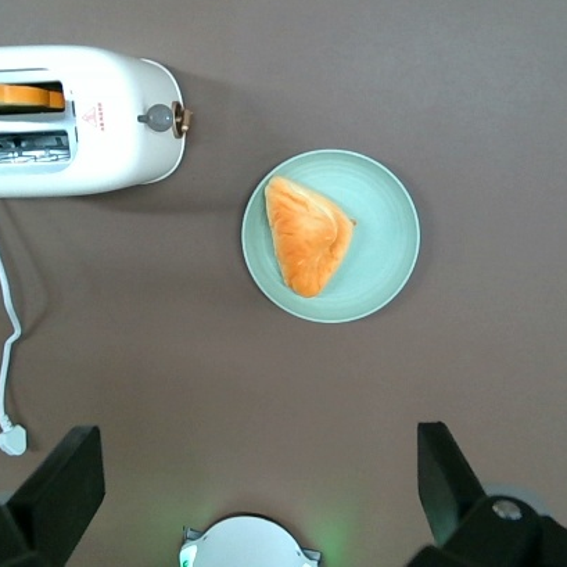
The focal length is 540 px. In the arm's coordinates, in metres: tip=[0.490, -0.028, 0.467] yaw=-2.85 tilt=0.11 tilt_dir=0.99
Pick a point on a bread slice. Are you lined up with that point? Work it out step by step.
Bread slice: pixel (312, 230)
Where the gripper would land: (324, 205)
Offset right in the image ~ -0.013 m
Offset up in the image ~ -0.025 m
Image right, in the arm's axes = (cos(yaw), sin(yaw)) = (cos(-2.85), sin(-2.85)) = (-0.958, -0.287)
Image up, in the arm's axes = (-sin(yaw), cos(yaw)) = (0.287, -0.958)
Move = offset right * image right + offset up * image up = -0.013 * (-0.958, -0.287) + (-0.025) * (0.287, -0.958) = (0.005, 0.028) m
New position = tip + move = (0.490, -0.028) + (0.005, 0.028) = (0.495, 0.000) m
Length of the move = sqrt(0.005**2 + 0.028**2) = 0.028 m
Lined up (within 0.02 m)? 0.028 >= 0.02, so no
